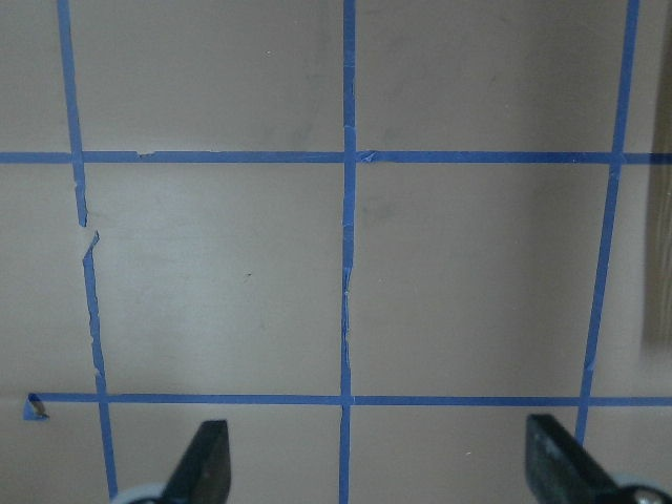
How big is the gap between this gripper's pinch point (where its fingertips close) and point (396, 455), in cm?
37.5

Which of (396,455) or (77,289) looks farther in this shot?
(396,455)

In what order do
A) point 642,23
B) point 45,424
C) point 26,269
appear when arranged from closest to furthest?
point 642,23
point 26,269
point 45,424

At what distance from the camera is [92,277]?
1.504 feet

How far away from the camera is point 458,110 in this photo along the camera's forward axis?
0.424m

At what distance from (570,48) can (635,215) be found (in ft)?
0.531

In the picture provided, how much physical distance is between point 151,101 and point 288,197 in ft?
0.473

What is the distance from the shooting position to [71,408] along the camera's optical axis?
0.490m

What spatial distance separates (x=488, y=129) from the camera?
16.81 inches

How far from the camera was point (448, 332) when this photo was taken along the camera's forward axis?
18.49 inches

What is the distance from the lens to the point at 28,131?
1.407ft

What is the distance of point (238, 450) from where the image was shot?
1.637 feet

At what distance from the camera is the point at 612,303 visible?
1.517 feet

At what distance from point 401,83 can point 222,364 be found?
31.4 cm

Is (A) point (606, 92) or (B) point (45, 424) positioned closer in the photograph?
(A) point (606, 92)

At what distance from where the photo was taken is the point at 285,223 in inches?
17.58

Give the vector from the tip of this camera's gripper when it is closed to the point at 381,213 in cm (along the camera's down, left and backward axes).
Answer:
(-9.2, -2.5, -28.4)

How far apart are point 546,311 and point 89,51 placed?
1.553 ft

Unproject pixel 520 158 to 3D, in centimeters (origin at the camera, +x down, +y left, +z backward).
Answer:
(-8.1, -15.9, -43.3)

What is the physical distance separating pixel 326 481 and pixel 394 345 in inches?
6.56

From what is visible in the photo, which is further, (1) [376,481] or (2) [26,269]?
(1) [376,481]

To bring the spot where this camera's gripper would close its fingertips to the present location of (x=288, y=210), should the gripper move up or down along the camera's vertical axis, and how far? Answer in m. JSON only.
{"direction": "up", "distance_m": 0.095}

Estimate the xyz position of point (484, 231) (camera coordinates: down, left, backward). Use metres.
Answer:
(-0.016, -0.131, -0.447)

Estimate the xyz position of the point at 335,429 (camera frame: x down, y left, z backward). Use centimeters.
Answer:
(18.4, 0.7, -49.3)

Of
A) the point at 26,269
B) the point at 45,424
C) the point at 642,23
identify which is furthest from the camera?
the point at 45,424

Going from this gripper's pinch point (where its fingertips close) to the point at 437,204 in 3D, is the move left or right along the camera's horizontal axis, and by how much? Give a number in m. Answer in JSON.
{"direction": "right", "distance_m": 0.076}

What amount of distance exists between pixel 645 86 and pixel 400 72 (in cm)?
21.3
